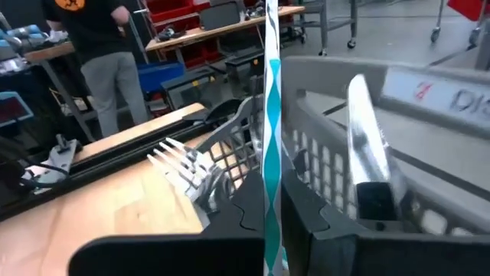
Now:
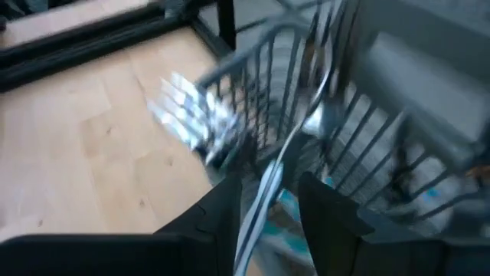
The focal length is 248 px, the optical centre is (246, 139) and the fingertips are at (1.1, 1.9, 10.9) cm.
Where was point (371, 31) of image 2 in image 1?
[297, 90]
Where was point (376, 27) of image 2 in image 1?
[299, 86]
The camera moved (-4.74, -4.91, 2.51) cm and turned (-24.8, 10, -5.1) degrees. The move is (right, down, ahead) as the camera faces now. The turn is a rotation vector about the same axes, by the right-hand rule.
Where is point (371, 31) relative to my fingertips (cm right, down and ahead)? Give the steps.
Same point in image 1: (297, 90)
Lens distortion: small
With the camera's turn undone = (297, 90) rotated by (24.8, -10, 5.1) degrees = (268, -34)
Disparity in x = 268 − 371 = -103 px
Pixels from centre = 268 − 246 = 22 px
Depth = (focal length × move right − pixels from centre × move ahead) / disparity = (248 × (-4.74) − 22 × 2.51) / (-103) = (-1175.52 − 55.22) / (-103) = -1230.74 / (-103) = 11.9 cm
Right of the camera = (x − centre x) × depth / focal length = (371 − 246) × 11.9 / 248 = 6.0 cm
Down from the camera = (y − centre y) × depth / focal length = (31 − 139) × 11.9 / 248 = -5.2 cm
Offset = (right, down, depth) − fingertips = (6.0, -5.2, 11.9) − (1.1, 1.9, 10.9) = (4.9, -7.1, 1.0) cm
Would the fingertips close on that exact spot? no
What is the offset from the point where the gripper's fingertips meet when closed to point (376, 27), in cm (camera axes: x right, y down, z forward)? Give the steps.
Same point in image 1: (299, 86)
Lens distortion: small
With the camera's turn undone = (299, 86) rotated by (24.8, -10, 5.1) degrees = (271, -39)
Disparity in x = 271 − 376 = -105 px
Pixels from centre = 271 − 246 = 25 px
Depth = (focal length × move right − pixels from centre × move ahead) / disparity = (248 × (-4.74) − 25 × 2.51) / (-105) = (-1175.52 − 62.75) / (-105) = -1238.27 / (-105) = 11.8 cm
Right of the camera = (x − centre x) × depth / focal length = (376 − 246) × 11.8 / 248 = 6.2 cm
Down from the camera = (y − centre y) × depth / focal length = (27 − 139) × 11.8 / 248 = -5.3 cm
Offset = (right, down, depth) − fingertips = (6.2, -5.3, 11.8) − (1.1, 1.9, 10.9) = (5.1, -7.2, 0.9) cm
Would the fingertips close on that exact spot? no
